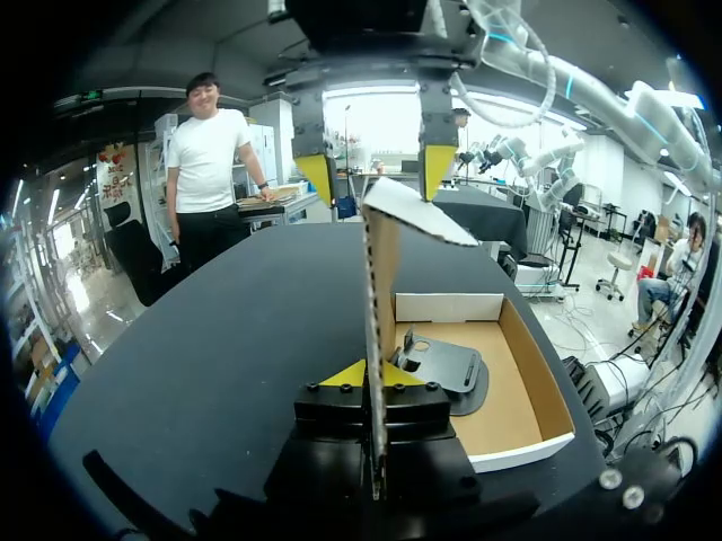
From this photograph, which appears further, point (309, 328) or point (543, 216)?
point (543, 216)

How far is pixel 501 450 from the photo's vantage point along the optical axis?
0.126 meters

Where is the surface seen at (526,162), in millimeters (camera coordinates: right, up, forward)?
(904, 679, 1052)

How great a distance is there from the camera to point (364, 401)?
0.075 m

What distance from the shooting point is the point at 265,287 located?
0.398 m

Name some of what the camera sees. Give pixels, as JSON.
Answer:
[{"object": "lid", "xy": [380, 293]}]

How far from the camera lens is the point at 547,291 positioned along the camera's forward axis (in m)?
1.475

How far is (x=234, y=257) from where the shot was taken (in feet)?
1.774

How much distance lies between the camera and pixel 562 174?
112.1 cm

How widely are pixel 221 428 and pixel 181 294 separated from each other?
14.13 inches

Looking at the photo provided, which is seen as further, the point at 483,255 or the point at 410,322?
the point at 483,255

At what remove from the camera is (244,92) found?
2.765 m

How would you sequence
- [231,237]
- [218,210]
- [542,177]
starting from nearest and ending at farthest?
[218,210] → [231,237] → [542,177]

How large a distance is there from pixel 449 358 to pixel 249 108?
5.349 metres

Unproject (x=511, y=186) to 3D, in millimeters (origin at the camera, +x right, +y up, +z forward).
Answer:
(2297, 1518, 3205)

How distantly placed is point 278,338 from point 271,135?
453.2 centimetres

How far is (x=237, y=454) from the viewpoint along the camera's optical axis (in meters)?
0.137

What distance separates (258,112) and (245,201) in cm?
352.9
